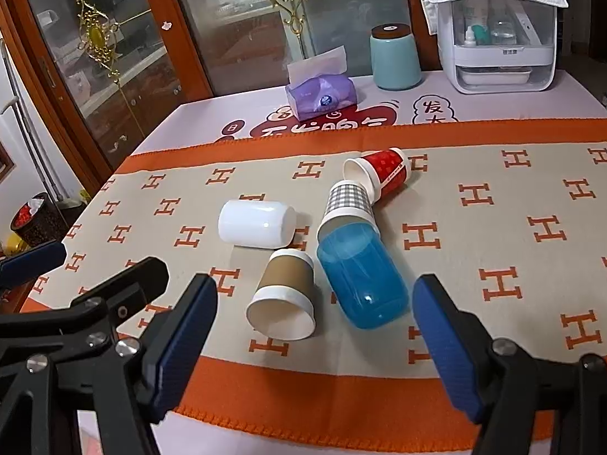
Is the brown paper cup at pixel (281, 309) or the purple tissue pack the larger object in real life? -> The purple tissue pack.
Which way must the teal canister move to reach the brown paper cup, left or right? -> Left.
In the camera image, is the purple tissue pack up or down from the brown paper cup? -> Up.
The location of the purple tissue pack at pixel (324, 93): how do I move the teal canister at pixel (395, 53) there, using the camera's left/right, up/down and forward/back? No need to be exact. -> Left: 153 millimeters / down: 92 millimeters / forward: 15 millimeters.
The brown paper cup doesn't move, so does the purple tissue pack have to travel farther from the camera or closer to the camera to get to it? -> Closer.
